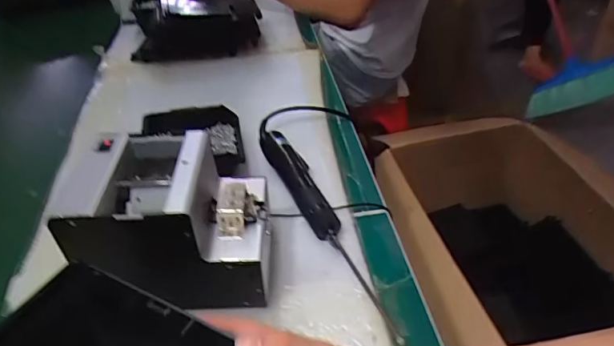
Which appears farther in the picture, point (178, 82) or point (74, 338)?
point (178, 82)

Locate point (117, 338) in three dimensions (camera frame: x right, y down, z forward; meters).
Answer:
(-0.156, 0.136, 0.374)

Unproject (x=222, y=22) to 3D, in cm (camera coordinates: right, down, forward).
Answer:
(-16.0, -28.2, 87.8)

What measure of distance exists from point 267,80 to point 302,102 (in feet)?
0.307

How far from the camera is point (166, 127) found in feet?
2.179

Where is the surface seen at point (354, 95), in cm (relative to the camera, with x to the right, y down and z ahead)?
(13.3, -21.8, 131.9)

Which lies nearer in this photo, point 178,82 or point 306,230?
point 306,230

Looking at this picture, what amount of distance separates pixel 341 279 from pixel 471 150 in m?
0.906

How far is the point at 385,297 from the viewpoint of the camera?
487 mm

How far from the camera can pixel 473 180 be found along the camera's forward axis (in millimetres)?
1341

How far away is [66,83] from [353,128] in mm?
680

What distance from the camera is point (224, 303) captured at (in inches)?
18.69

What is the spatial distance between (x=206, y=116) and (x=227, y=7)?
1.134 feet

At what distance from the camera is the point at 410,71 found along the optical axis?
1837 millimetres

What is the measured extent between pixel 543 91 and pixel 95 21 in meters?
1.449

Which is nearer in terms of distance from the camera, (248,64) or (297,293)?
(297,293)

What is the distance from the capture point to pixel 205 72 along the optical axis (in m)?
0.984

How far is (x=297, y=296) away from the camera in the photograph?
48.3 cm

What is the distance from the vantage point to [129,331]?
0.375 meters

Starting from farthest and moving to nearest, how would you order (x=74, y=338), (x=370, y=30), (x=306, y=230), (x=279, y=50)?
1. (x=370, y=30)
2. (x=279, y=50)
3. (x=306, y=230)
4. (x=74, y=338)

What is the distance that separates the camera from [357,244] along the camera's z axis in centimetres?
54.1

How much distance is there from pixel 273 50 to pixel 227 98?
182 millimetres

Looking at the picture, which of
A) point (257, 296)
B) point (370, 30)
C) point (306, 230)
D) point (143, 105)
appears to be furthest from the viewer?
point (370, 30)
